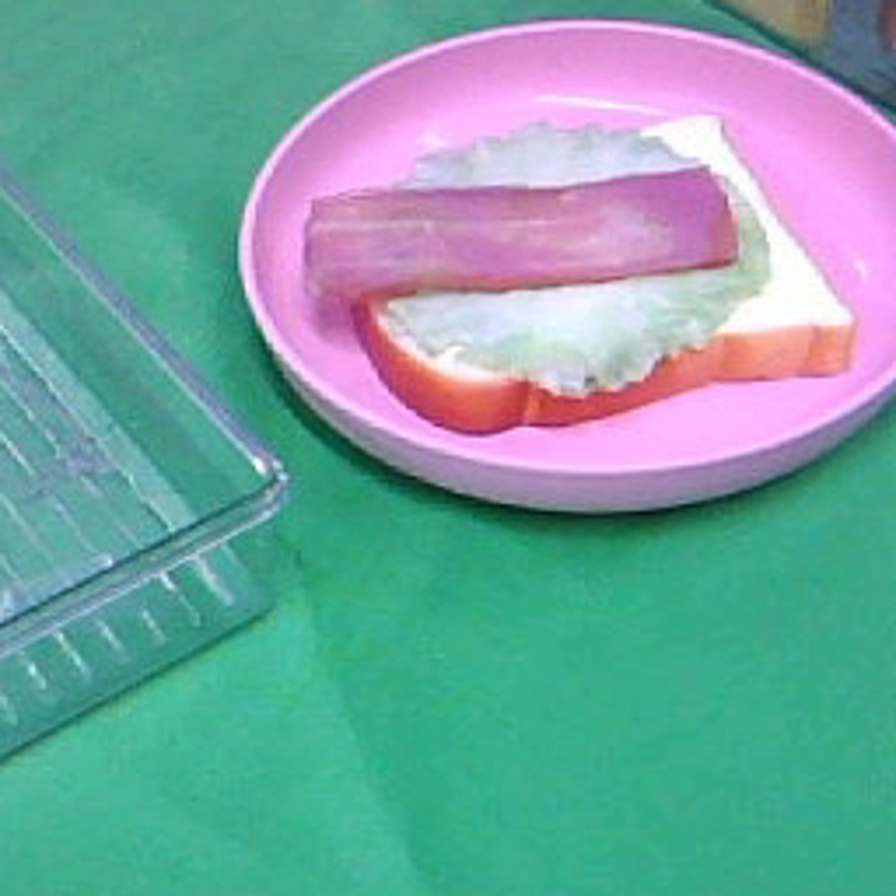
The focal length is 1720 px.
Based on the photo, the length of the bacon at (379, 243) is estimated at 12.5 cm.
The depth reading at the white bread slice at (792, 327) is 49.5 cm.
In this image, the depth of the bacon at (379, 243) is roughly 50.6 cm.
